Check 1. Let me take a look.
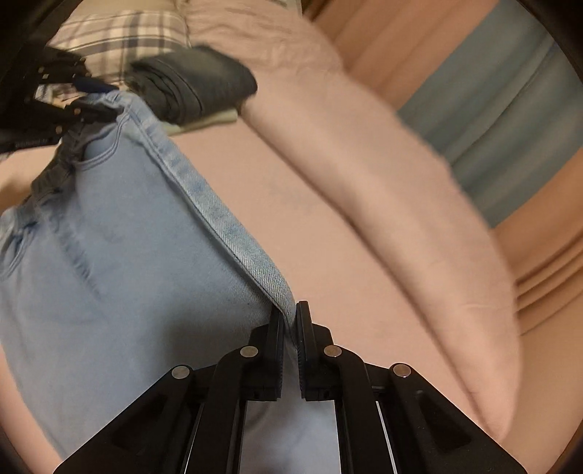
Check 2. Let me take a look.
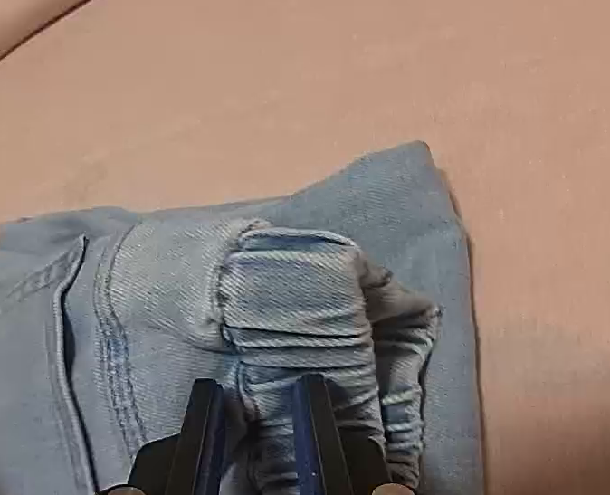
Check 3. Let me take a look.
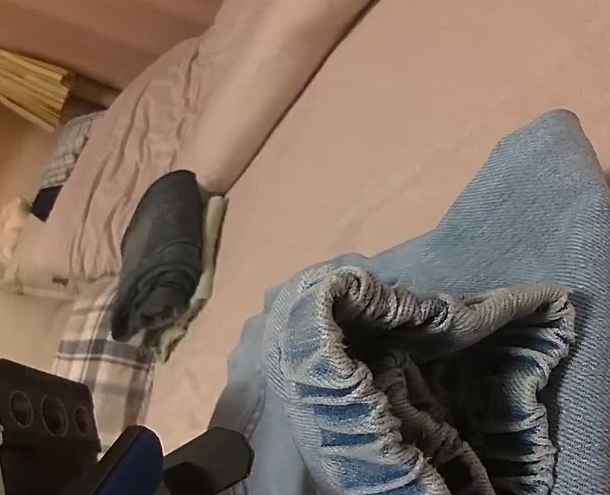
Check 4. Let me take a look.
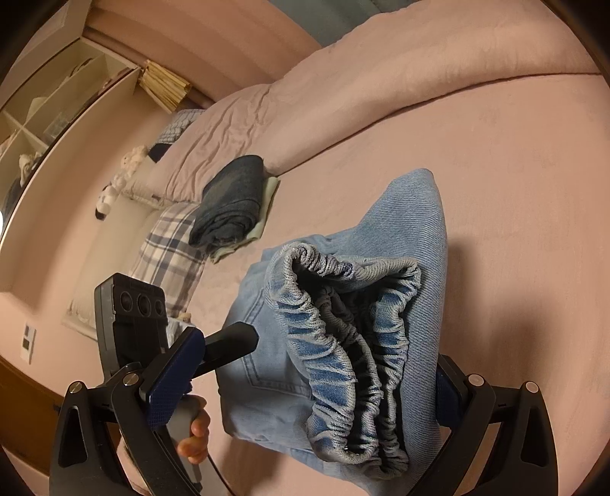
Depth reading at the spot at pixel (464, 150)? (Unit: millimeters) It's roughly 199 millimetres from the lens.
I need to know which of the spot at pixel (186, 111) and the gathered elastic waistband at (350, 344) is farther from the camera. The spot at pixel (186, 111) sits farther back.
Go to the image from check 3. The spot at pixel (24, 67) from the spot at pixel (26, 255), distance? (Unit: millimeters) Roughly 632 millimetres in a straight line.
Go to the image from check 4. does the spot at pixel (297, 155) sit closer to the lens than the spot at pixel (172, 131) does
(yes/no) Yes.
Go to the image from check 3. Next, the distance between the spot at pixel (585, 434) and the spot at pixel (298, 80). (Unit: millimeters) I'd say 490 millimetres.
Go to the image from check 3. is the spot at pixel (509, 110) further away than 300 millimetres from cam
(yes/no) No.
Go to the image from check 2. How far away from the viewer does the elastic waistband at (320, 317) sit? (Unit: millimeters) The camera is 120 millimetres from the elastic waistband at (320, 317).
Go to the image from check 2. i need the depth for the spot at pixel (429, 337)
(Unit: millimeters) That's 140 millimetres.
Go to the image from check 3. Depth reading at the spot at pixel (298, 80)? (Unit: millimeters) I'd say 503 millimetres.
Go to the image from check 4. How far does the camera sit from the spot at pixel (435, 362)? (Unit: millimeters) 76 millimetres, roughly.
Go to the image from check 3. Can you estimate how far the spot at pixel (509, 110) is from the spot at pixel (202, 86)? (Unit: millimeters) 901 millimetres
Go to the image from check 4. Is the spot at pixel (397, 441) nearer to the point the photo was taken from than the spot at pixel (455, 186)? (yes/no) Yes.
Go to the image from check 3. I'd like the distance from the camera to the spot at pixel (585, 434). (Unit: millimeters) Somewhere near 74 millimetres.
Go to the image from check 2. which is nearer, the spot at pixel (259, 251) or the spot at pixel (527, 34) The spot at pixel (259, 251) is in front.
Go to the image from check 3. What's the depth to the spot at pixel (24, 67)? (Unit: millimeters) Approximately 1210 millimetres.
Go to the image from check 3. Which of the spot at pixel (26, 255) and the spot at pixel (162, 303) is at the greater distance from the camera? The spot at pixel (26, 255) is the farther one.
